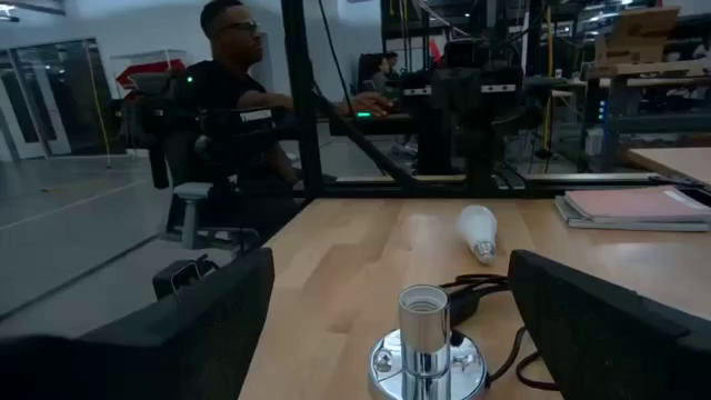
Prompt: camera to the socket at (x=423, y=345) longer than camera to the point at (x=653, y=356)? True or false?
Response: True

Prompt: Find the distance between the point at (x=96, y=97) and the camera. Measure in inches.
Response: 175 inches

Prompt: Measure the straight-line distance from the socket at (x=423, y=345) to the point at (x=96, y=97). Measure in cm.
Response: 548 centimeters

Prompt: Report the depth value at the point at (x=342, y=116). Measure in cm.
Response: 79 centimeters

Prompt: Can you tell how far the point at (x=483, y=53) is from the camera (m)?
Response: 0.59 meters

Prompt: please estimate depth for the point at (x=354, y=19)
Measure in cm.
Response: 420 centimeters

